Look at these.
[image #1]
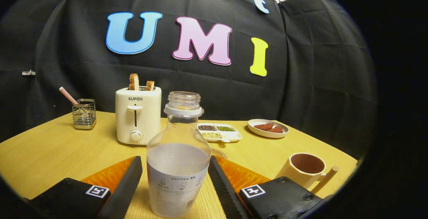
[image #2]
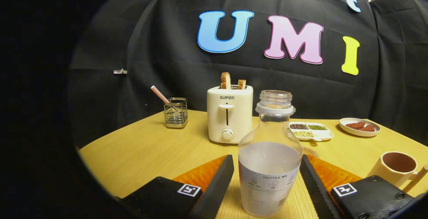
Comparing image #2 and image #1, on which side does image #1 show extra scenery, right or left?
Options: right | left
right
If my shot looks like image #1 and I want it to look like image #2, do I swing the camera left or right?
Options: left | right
left
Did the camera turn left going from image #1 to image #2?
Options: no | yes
yes
